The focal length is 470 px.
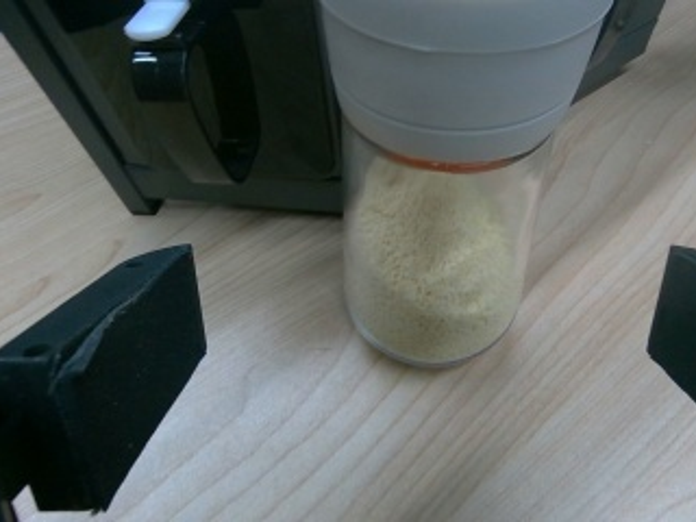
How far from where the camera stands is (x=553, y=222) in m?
0.198

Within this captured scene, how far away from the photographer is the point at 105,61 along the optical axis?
15.8 centimetres

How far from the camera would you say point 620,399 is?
0.152 meters

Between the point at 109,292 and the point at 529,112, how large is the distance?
77 millimetres

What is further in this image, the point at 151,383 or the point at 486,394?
the point at 486,394

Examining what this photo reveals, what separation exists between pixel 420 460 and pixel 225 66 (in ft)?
0.443

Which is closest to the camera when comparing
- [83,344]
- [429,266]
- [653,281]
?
[83,344]

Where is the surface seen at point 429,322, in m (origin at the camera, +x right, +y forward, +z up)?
(0.024, 0.138, -0.018)

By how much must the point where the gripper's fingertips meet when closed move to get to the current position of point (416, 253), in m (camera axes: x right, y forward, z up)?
(-0.001, 0.011, 0.004)

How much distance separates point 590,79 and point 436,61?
205 mm

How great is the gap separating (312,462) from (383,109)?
0.370 ft

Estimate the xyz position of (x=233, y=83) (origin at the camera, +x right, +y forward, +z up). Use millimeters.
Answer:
(-35, 149, 55)

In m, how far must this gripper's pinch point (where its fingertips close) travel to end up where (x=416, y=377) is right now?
0.066

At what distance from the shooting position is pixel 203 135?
0.440ft

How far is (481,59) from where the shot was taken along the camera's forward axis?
0.075 m

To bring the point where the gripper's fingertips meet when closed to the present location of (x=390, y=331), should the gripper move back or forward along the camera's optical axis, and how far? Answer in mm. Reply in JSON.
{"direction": "forward", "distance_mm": 38}

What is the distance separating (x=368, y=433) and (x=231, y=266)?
89 millimetres

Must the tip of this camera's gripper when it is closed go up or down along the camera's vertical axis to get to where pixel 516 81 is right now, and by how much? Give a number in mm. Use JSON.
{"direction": "up", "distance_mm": 33}

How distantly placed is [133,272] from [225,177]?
0.254ft

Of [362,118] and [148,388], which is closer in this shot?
[148,388]

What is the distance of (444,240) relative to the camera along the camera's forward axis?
0.381 feet

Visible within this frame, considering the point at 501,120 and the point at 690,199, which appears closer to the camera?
the point at 501,120

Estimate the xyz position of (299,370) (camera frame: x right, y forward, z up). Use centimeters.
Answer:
(-1.7, 16.9, -3.9)

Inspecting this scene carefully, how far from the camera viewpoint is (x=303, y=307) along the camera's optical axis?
185 mm

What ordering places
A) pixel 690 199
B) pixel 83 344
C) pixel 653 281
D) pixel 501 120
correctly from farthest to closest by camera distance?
pixel 690 199 > pixel 653 281 > pixel 501 120 > pixel 83 344

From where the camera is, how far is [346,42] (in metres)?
0.085

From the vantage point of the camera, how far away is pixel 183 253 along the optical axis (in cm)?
8.4
